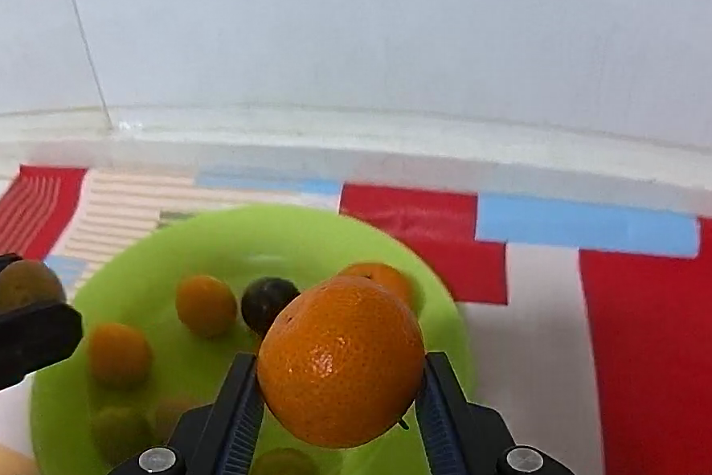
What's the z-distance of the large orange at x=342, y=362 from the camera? I'd estimate 9.7 centimeters.
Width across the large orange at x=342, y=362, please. About 3.8 centimeters across.
